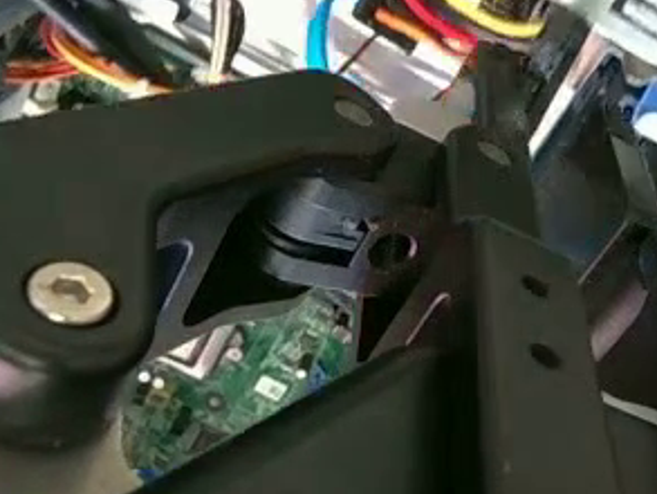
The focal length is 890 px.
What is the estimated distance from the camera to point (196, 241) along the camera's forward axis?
0.096m

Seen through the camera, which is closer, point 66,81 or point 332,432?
point 332,432

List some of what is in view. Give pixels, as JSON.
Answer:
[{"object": "cable plug", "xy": [454, 1]}]

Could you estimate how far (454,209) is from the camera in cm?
10.5

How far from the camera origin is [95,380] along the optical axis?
0.071m

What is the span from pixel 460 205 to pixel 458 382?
0.095 feet

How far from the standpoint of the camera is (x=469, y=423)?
7.6 cm

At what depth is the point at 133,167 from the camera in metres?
0.088

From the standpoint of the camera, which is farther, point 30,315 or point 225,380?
point 225,380

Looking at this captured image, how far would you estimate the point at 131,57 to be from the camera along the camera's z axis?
260mm

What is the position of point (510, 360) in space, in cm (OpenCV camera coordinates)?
(1.6, 1.0, 7.9)

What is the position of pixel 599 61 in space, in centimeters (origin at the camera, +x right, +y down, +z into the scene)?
(5.6, -3.8, 17.7)

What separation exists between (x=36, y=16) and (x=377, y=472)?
0.302 m

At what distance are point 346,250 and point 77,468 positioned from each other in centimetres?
4.7

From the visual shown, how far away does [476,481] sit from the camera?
2.73 inches

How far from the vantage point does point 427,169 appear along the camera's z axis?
116 mm

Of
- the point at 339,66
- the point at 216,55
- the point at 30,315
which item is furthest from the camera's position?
the point at 339,66

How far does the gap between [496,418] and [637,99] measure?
0.390ft
